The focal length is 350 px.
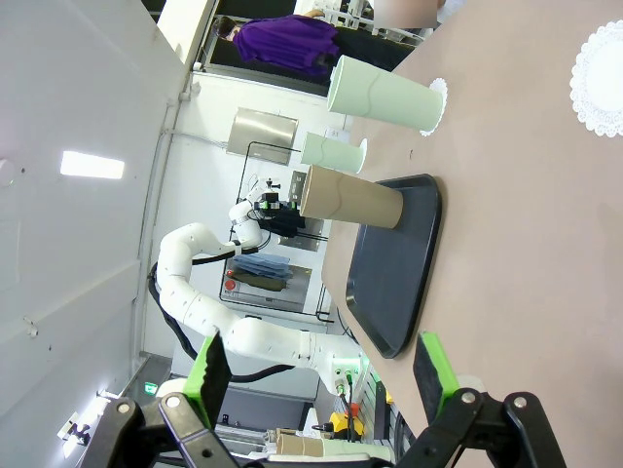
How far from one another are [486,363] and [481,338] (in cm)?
2.5

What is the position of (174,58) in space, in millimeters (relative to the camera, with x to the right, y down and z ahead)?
(-1621, -2111, 3412)

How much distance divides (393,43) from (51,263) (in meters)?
2.91

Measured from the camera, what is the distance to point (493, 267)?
0.30 m

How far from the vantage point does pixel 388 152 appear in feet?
2.26

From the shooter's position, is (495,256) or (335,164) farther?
(335,164)

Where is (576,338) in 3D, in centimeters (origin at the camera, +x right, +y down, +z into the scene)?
(17.6, 6.4, 18.8)

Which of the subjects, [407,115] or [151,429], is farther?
[407,115]

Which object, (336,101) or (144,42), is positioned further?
(144,42)

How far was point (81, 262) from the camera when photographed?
2.50m

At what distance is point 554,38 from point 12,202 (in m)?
2.34

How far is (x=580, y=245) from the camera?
20.2cm

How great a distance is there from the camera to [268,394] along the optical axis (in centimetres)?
443.9

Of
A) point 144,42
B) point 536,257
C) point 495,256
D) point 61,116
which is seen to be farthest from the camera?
point 144,42

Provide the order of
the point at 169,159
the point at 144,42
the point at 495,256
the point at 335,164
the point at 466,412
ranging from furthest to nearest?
1. the point at 169,159
2. the point at 144,42
3. the point at 335,164
4. the point at 495,256
5. the point at 466,412

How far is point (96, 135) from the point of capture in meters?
2.35

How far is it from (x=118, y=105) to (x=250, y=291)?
2642 millimetres

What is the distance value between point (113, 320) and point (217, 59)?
347.3 centimetres

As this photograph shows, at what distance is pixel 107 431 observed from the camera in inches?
2.86

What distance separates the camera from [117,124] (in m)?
2.63

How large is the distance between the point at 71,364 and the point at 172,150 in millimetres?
2780

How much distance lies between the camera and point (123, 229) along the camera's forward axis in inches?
129.42

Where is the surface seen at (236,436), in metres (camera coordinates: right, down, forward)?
(-0.863, 2.036, 3.309)
